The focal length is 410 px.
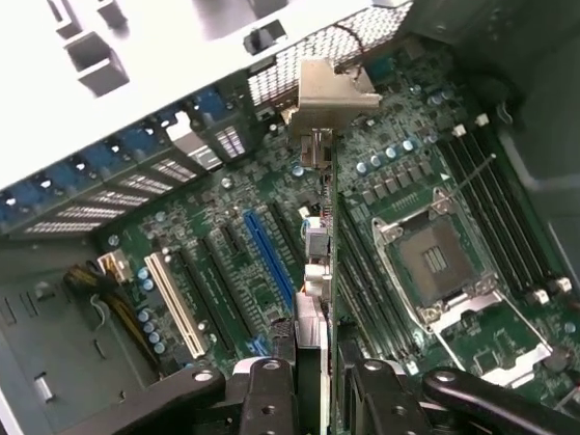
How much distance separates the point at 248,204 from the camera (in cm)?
32.3

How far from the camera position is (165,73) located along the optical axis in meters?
0.17

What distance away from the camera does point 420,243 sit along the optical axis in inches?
12.67

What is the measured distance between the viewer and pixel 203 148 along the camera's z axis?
0.25 metres

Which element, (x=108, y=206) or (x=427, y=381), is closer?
(x=427, y=381)

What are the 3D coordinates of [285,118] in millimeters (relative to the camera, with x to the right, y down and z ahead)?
(-3, -75, 309)

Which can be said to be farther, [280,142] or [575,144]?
[280,142]

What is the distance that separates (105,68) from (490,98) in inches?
11.67

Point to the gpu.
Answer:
(316, 253)

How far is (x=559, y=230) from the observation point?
0.31 m

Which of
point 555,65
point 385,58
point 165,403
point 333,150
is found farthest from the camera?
point 385,58

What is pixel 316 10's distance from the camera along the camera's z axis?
0.581ft

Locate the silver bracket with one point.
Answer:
(328, 90)

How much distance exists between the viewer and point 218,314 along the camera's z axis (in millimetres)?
318

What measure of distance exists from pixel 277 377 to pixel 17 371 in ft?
0.52

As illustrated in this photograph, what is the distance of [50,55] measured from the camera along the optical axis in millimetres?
338

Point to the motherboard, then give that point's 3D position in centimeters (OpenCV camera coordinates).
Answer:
[447,264], at (12.5, 3.7, 32.2)

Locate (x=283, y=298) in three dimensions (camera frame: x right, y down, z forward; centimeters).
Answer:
(-0.5, 6.3, 32.0)

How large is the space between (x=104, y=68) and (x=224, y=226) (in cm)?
15.1

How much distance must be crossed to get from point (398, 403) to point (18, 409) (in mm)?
179
